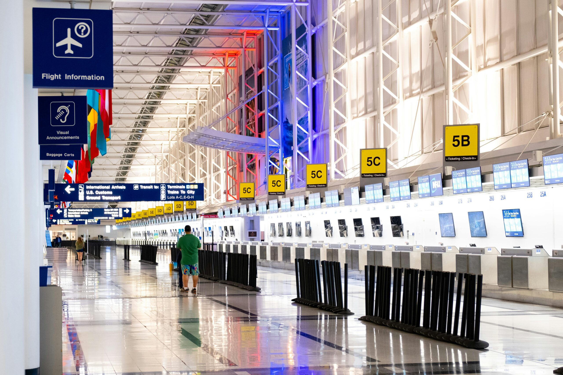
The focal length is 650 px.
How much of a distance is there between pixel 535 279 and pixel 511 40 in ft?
20.4

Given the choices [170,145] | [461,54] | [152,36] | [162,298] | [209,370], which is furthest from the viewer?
[170,145]

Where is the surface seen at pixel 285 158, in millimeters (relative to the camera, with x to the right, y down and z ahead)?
(225, -1497, 34125)

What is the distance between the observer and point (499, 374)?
6.70m

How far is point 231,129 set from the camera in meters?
46.1

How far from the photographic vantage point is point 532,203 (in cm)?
1404

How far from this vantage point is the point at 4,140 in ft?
12.7

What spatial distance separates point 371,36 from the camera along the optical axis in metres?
24.5

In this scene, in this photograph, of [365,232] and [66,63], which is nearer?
[66,63]

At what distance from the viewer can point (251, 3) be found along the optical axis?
28.5 metres

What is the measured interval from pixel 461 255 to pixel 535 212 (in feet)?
7.57

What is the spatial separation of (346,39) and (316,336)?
58.4ft

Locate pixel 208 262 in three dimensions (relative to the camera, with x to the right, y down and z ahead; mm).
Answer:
(-2541, 2605, 22578)

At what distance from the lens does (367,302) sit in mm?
11078

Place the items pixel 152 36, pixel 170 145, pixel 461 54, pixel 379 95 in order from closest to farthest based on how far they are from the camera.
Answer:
pixel 461 54 → pixel 379 95 → pixel 152 36 → pixel 170 145

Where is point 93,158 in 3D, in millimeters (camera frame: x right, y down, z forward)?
(-5949, -932, 20609)

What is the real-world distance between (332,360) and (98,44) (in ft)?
14.6

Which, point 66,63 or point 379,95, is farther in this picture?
point 379,95

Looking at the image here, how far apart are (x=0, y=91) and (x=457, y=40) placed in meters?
16.3

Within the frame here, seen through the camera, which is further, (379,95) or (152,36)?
(152,36)

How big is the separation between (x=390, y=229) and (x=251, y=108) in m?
21.7

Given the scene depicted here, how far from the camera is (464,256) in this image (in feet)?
51.1

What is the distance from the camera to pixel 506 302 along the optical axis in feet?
47.4
